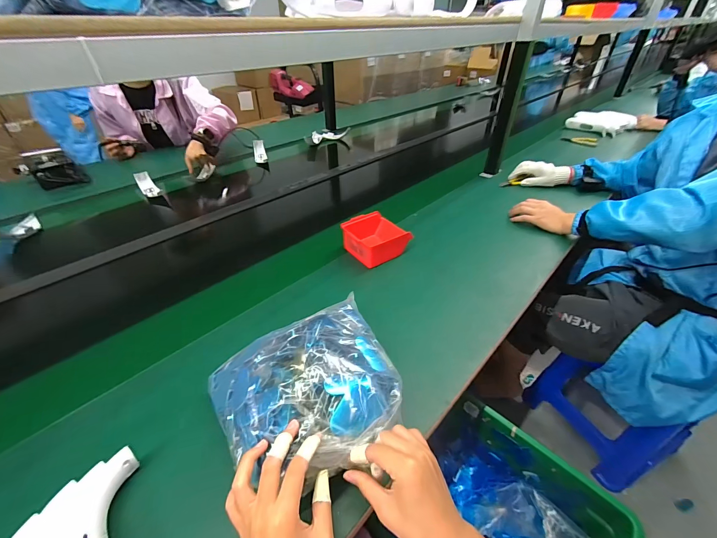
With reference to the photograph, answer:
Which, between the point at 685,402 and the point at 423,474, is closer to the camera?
the point at 423,474

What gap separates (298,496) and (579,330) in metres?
0.819

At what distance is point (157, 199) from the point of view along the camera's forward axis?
1026 mm

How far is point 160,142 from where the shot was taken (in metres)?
1.361

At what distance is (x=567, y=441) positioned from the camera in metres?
1.038

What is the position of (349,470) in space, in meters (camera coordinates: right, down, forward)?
(-0.010, 0.217, 0.332)

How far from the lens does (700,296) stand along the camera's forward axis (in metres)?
0.704

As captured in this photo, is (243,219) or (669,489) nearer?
(669,489)

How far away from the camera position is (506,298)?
61.8cm

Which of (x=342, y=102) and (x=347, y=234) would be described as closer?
(x=347, y=234)

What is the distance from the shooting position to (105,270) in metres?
1.703

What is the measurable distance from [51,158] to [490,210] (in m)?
1.493

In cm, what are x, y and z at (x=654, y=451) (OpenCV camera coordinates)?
(84.7, 52.4, 88.0)

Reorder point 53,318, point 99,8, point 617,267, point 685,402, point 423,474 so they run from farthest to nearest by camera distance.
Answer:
point 53,318 > point 617,267 > point 685,402 > point 99,8 > point 423,474

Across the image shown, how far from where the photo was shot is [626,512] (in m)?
0.475

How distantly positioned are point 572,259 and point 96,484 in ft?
4.119

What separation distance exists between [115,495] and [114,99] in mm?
1451

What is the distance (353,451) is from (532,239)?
0.704m

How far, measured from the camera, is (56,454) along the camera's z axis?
1.328ft

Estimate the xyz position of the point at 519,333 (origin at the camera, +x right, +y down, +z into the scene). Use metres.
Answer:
(0.473, 0.191, 0.904)

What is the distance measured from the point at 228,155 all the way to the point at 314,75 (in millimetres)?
1011

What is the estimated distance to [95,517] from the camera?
0.321 meters

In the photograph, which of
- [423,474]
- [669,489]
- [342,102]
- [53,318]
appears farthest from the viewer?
[342,102]
